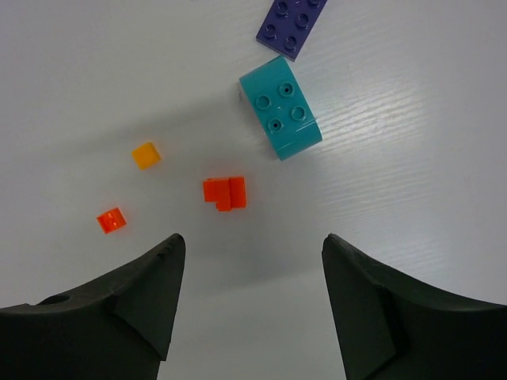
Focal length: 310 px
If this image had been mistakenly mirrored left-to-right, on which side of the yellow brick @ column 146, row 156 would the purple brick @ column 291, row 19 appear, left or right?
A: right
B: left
B
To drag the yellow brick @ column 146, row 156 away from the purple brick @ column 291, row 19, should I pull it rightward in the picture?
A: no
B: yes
A
